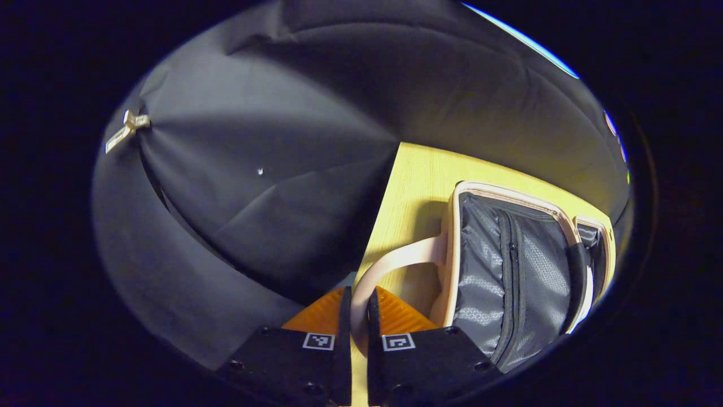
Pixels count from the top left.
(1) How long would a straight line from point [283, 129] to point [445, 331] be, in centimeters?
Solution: 35.8 centimeters.
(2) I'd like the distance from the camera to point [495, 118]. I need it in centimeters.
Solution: 19.2 centimeters.
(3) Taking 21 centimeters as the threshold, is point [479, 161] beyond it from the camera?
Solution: Yep.
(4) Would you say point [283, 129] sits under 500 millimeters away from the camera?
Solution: Yep.
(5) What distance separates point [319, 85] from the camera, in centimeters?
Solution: 22.1 centimeters.
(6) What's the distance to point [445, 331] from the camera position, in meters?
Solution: 0.062 meters.
